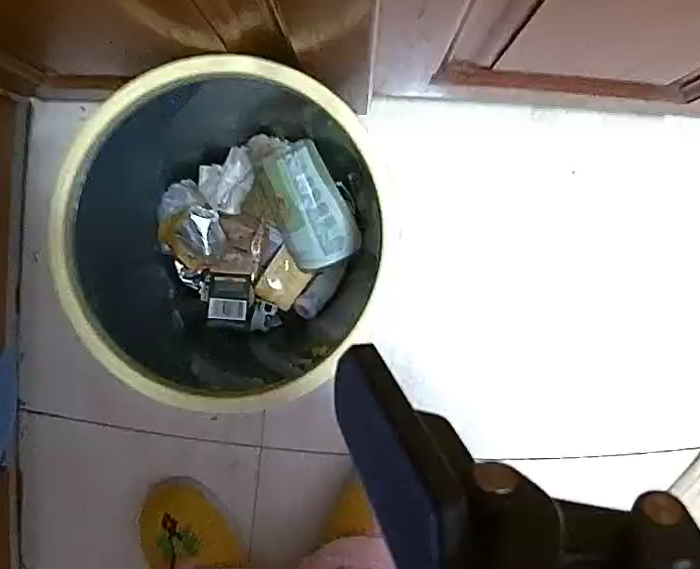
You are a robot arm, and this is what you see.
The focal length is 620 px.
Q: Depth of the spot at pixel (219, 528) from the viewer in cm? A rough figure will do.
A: 63
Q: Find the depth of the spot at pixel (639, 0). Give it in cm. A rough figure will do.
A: 30
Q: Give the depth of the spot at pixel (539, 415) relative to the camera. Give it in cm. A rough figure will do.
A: 65
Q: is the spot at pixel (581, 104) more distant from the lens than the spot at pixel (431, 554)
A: Yep
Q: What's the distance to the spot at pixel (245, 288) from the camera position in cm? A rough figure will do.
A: 58
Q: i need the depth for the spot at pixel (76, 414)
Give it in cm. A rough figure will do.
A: 65
